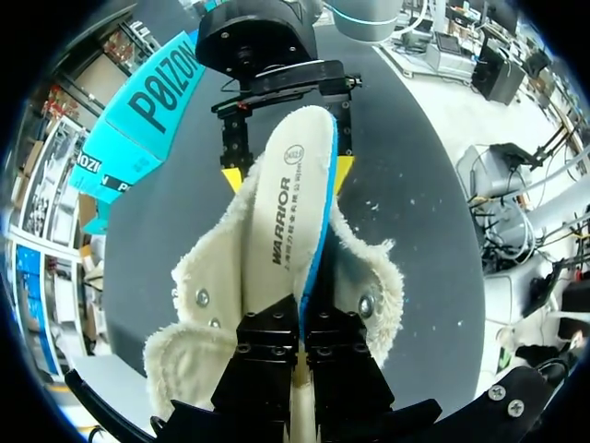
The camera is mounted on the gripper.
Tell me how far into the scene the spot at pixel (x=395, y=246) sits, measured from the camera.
6.1 inches.
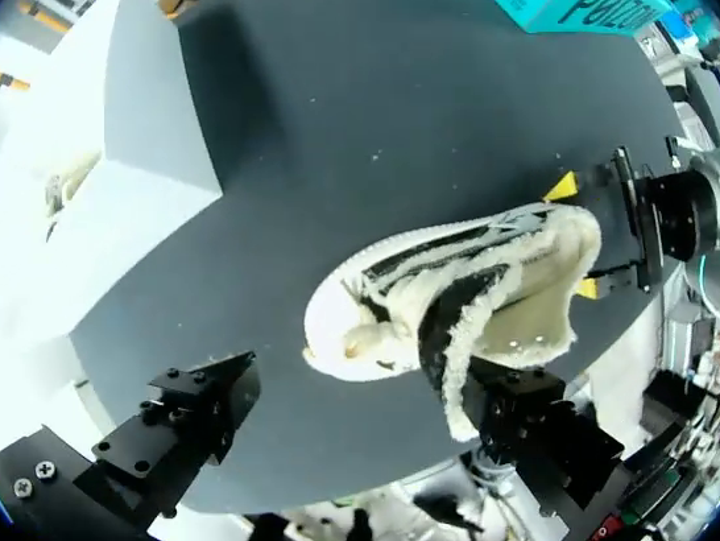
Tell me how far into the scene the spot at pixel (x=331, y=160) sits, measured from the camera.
8.8 inches.
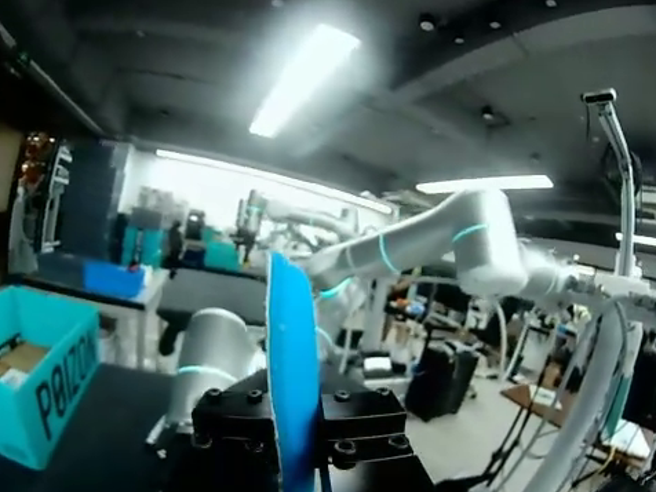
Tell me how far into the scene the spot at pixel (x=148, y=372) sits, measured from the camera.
22.8 inches.
